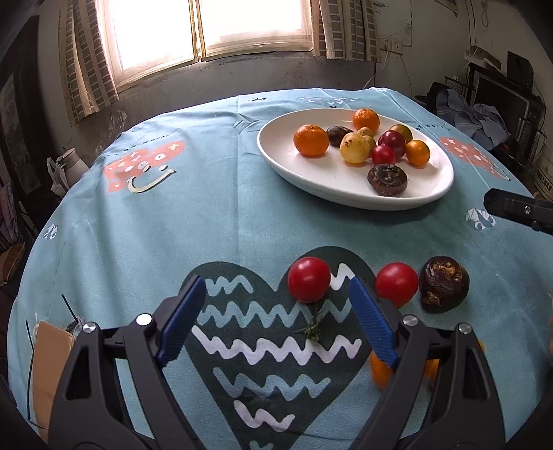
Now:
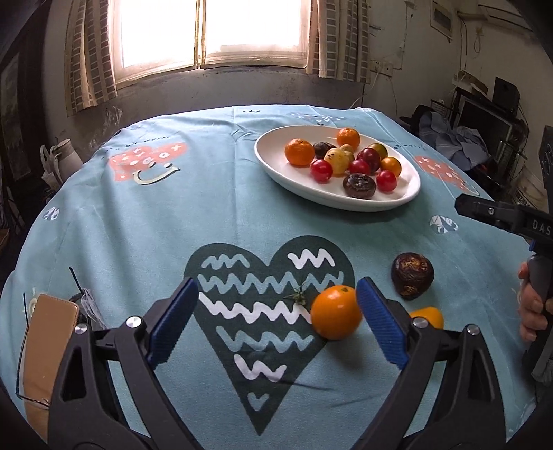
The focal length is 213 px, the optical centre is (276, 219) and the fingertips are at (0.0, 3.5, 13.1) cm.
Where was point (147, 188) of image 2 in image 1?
[141, 197]
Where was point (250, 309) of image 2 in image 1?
[252, 347]
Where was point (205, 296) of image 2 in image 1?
[200, 330]
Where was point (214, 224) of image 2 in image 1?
[212, 236]
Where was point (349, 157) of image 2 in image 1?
[370, 142]
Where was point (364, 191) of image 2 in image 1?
[395, 187]
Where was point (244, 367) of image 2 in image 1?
[245, 414]
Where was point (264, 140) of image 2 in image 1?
[269, 129]
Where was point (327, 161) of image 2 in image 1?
[344, 148]
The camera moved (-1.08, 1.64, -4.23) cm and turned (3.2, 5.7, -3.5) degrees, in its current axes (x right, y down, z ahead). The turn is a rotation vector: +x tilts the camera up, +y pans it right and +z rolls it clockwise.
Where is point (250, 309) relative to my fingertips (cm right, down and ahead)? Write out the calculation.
Same point in image 1: (252, 347)
Lens distortion: too large to triangulate
Depth ≈ 15.0 cm
Right of the camera ≈ -2.0 cm
Down from the camera ≈ 6.8 cm
From the fingertips = (right, down, depth) − fingertips = (-2.0, 6.8, 15.0) − (0.0, 3.5, 13.1) = (-2.0, 3.3, 1.9) cm
Between the fingers? no
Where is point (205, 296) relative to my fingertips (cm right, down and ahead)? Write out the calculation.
Same point in image 1: (200, 330)
Lens distortion: too large to triangulate
Depth ≈ 15.3 cm
Right of the camera ≈ -5.6 cm
Down from the camera ≈ 6.0 cm
From the fingertips = (right, down, depth) − fingertips = (-5.6, 6.0, 15.3) − (0.0, 3.5, 13.1) = (-5.6, 2.5, 2.2) cm
Between the fingers? no
